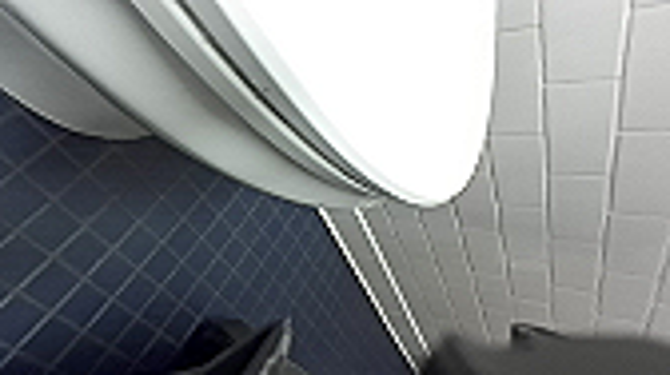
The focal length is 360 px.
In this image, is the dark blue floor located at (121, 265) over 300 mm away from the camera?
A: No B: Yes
B
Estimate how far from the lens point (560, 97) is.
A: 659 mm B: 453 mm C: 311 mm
B
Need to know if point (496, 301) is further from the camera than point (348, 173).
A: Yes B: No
A
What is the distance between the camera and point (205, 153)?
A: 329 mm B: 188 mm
B
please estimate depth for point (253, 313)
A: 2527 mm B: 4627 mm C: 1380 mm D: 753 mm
D
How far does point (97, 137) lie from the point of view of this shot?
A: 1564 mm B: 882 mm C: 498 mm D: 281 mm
C
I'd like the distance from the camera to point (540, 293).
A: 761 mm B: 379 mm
A
